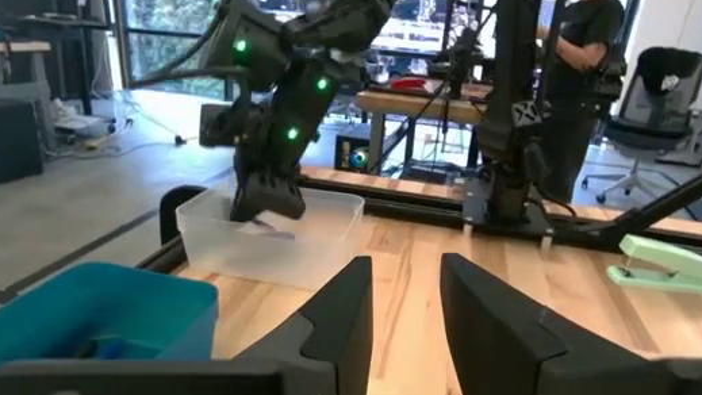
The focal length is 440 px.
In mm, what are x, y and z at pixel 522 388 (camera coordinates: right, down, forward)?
(25, 27, 62)

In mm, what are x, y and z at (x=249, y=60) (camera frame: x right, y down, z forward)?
(-91, -124, 398)

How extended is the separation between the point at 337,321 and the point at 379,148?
74.96 inches

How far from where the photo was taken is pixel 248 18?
0.391 meters

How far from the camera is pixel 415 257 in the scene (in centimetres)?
53.4

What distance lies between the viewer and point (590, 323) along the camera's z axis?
430mm

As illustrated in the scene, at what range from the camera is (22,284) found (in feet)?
5.740

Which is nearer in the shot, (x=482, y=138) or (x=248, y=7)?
(x=248, y=7)

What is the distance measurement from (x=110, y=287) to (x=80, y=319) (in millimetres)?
32

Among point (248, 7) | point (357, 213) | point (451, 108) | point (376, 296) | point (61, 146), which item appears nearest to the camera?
point (248, 7)

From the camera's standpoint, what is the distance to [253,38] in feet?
1.290

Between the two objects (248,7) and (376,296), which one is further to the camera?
(376,296)

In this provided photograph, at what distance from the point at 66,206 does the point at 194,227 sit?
2425mm

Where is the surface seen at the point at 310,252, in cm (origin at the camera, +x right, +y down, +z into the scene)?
(-4.0, 5.5, 43.9)

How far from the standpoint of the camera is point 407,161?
282.9 centimetres

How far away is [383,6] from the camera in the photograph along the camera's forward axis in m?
0.423

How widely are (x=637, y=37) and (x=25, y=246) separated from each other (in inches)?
176.69

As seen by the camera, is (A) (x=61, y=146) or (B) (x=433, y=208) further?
(A) (x=61, y=146)

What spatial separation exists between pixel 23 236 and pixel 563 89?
2503mm

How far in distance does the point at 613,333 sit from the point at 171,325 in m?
0.405

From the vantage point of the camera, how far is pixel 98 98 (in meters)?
4.034

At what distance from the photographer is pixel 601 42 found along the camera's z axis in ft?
5.303

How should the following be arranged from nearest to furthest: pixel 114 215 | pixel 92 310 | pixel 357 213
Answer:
pixel 92 310 < pixel 357 213 < pixel 114 215
